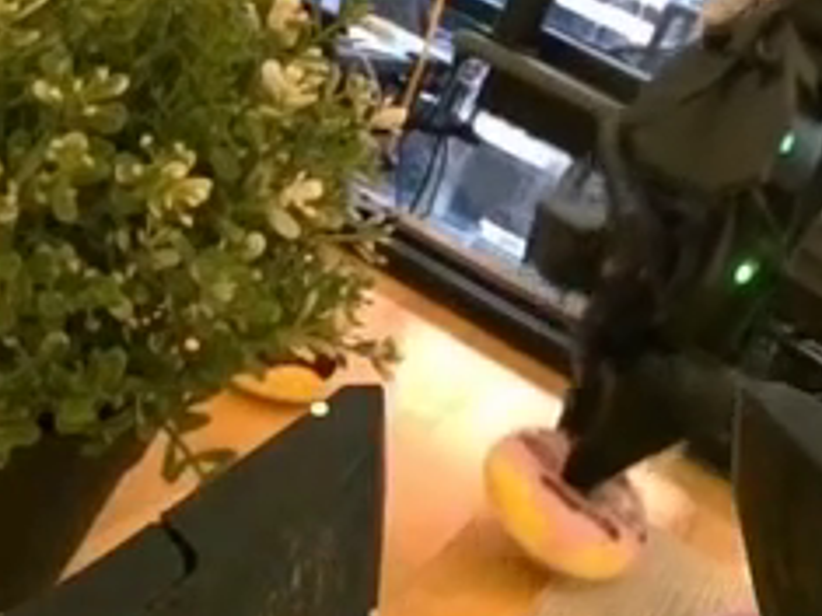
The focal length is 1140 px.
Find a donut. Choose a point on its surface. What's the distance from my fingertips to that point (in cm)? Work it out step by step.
Where the fingertips would meet: at (538, 444), depth ≈ 11.0 cm
Donut: at (575, 530), depth ≈ 53.8 cm
Ahead = object depth - fingertip depth = 53.8 - 11.0 = 42.8 cm
Right of the fingertips ≈ 5.7 cm
Down from the fingertips ≈ 11.6 cm
Distance = √(ahead² + right² + down²) = √(42.8² + 5.7² + 11.6²) = 44.7 cm
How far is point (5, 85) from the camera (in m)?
0.296
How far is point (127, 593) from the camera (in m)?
0.066
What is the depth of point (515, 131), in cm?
118.9
